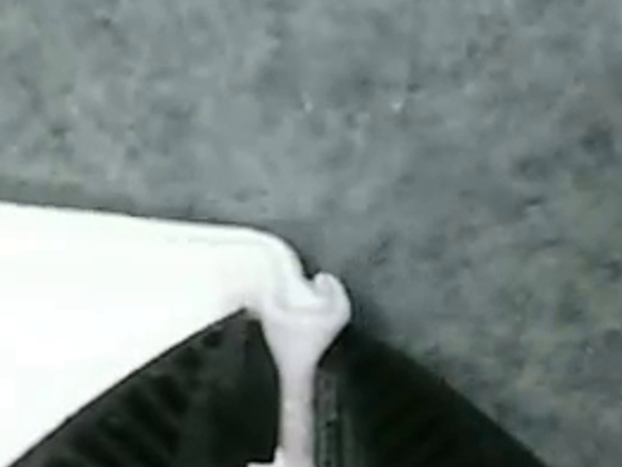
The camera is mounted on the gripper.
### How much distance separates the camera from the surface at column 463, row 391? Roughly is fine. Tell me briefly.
About 5 inches.

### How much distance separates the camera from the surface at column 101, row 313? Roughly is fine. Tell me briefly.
About 5 inches.

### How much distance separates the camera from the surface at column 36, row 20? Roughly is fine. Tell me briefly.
About 4 inches.

